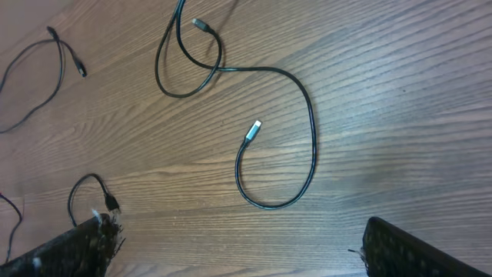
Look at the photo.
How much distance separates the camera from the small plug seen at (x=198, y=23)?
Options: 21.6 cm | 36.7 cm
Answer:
36.7 cm
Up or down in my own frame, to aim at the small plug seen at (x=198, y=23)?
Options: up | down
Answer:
up
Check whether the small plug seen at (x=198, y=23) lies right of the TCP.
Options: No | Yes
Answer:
No
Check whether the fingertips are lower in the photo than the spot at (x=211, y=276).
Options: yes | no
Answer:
no
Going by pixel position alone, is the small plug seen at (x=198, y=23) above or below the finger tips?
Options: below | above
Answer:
above
